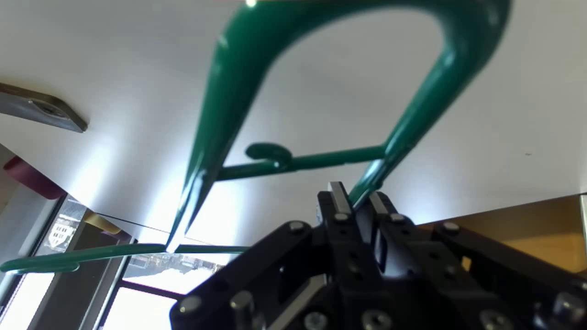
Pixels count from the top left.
What's the depth of the surface at x=131, y=23 in this frame?
Options: 9 in | 5 in | 3 in
9 in
What's the depth of the surface at x=29, y=127 in this frame?
Options: 20 in | 9 in | 4 in
20 in
What's the depth of the surface at x=551, y=182 in this frame?
Options: 12 in | 23 in
12 in
